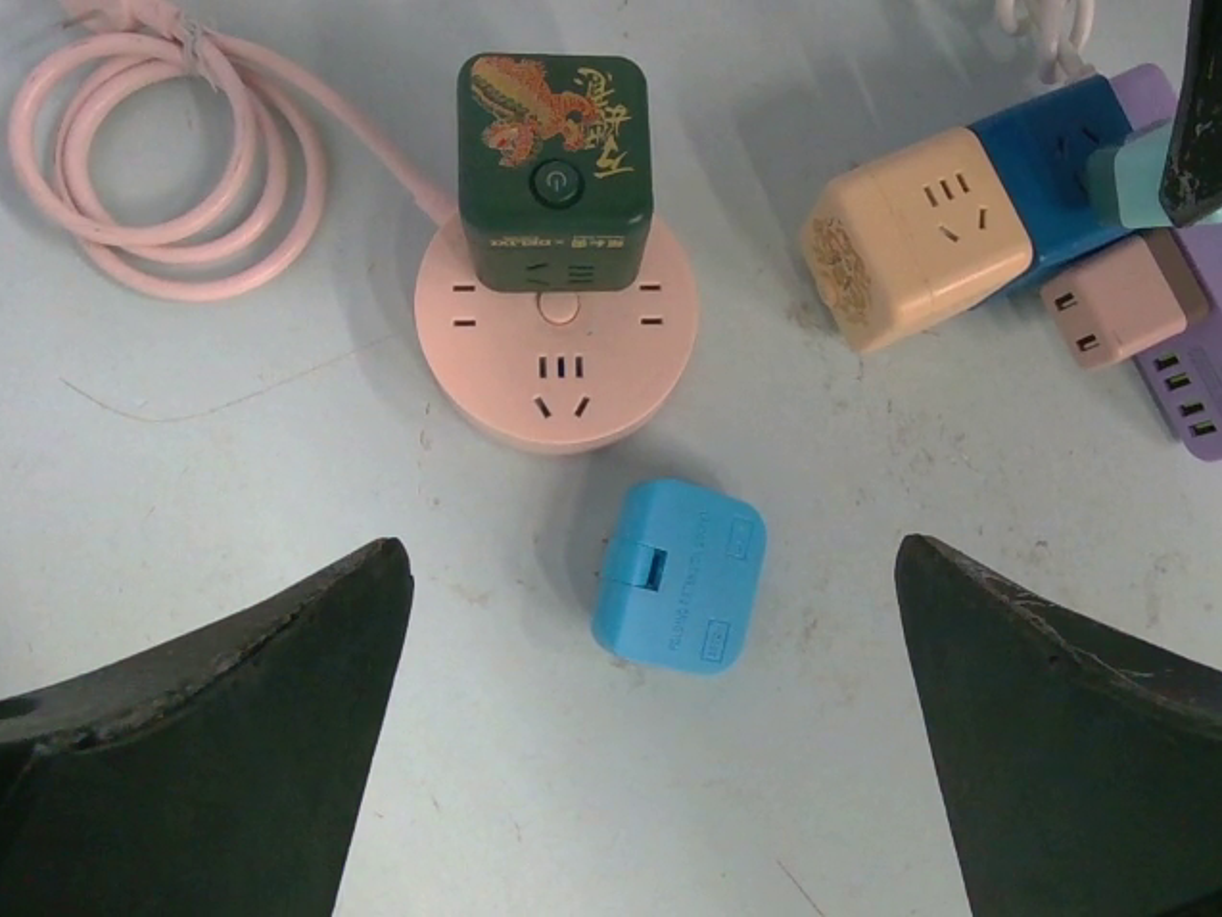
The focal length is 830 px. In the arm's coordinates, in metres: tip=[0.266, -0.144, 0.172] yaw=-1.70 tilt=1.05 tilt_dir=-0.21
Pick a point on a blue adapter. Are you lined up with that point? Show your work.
Blue adapter: at (678, 576)
Going straight down, the gripper lands at: (603, 576)
Gap right in the image ≈ 0.026 m
Gap up in the image ≈ 0.000 m
Image right, in the arm's axes = (cos(yaw), sin(yaw)) = (cos(-1.70), sin(-1.70)) = (-0.129, -0.992)
Image up, in the arm's axes = (-sin(yaw), cos(yaw)) = (0.992, -0.129)
Move = gap right · image right + gap up · image up = 0.026 · (-0.129, -0.992) + 0.000 · (0.992, -0.129) = (-0.003, -0.026) m
Goal = tip + move = (0.266, -0.144) + (-0.003, -0.026) = (0.263, -0.170) m
Length of the move = √((-0.003)² + (-0.026)²) = 0.026 m
Lined up (within 0.02 m)? 0.026 ≥ 0.02, so no
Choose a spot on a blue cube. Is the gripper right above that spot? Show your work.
Blue cube: at (1057, 160)
Going straight down, the gripper lands at: (603, 576)
Gap right in the image ≈ 0.161 m
Gap up in the image ≈ 0.149 m
Image right, in the arm's axes = (cos(yaw), sin(yaw)) = (cos(-1.70), sin(-1.70)) = (-0.129, -0.992)
Image up, in the arm's axes = (-sin(yaw), cos(yaw)) = (0.992, -0.129)
Move = gap right · image right + gap up · image up = 0.161 · (-0.129, -0.992) + 0.149 · (0.992, -0.129) = (0.127, -0.179) m
Goal = tip + move = (0.266, -0.144) + (0.127, -0.179) = (0.393, -0.323) m
Length of the move = √(0.127² + (-0.179)²) = 0.219 m
Lined up (within 0.02 m)? 0.219 ≥ 0.02, so no
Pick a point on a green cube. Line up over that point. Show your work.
Green cube: at (551, 169)
Going straight down, the gripper lands at: (603, 576)
Gap right in the image ≈ -0.020 m
Gap up in the image ≈ 0.114 m
Image right, in the arm's axes = (cos(yaw), sin(yaw)) = (cos(-1.70), sin(-1.70)) = (-0.129, -0.992)
Image up, in the arm's axes = (-sin(yaw), cos(yaw)) = (0.992, -0.129)
Move = gap right · image right + gap up · image up = -0.020 · (-0.129, -0.992) + 0.114 · (0.992, -0.129) = (0.116, 0.005) m
Goal = tip + move = (0.266, -0.144) + (0.116, 0.005) = (0.382, -0.139) m
Length of the move = √(0.116² + 0.005²) = 0.116 m
Lined up before the move (within 0.02 m)? 0.116 ≥ 0.02, so no
